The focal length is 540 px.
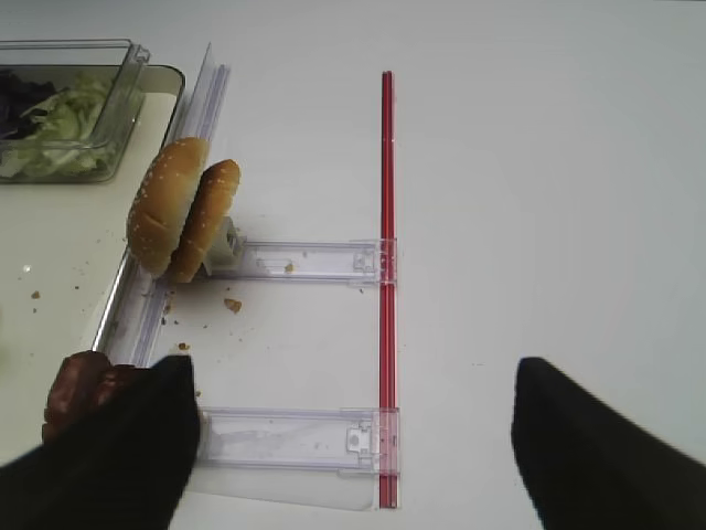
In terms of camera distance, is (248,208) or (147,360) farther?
(248,208)

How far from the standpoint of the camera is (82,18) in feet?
1.945

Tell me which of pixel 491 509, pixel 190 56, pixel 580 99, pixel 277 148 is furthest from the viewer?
pixel 190 56

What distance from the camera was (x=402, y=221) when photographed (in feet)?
1.403

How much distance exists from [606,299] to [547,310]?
0.044m

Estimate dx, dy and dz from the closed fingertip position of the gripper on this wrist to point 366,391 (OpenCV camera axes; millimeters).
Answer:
(7, 59, 227)

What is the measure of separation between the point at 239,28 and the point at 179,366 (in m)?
0.548

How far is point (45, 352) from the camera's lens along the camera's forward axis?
1.184 feet

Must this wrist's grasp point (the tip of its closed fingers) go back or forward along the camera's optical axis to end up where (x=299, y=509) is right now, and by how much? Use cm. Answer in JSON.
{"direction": "forward", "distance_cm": 18.8}

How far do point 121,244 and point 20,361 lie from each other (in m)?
0.104

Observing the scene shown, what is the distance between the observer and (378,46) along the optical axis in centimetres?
56.4

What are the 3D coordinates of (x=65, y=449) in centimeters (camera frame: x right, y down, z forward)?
(-4.3, 3.0, 8.0)

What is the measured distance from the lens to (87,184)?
0.449m

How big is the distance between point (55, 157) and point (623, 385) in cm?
44.8

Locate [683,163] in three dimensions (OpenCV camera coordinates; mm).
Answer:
(278, -72, 462)

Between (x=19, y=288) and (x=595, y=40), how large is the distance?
1.892 feet

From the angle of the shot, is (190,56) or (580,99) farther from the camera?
(190,56)

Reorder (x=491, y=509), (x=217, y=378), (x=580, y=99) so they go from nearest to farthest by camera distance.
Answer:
(x=491, y=509)
(x=217, y=378)
(x=580, y=99)

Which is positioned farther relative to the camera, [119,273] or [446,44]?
[446,44]

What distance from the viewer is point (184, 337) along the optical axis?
36.9cm

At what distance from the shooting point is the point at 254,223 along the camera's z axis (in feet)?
1.399

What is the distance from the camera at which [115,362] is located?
35.9cm

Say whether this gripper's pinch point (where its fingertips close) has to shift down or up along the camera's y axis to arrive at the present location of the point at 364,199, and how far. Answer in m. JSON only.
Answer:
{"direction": "up", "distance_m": 0.073}

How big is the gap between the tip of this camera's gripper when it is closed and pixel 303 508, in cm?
22.2

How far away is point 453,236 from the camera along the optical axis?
1.374 feet

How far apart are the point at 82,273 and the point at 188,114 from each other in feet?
0.589

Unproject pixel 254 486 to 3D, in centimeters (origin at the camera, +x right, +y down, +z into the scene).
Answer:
(-5.9, 13.8, 31.4)
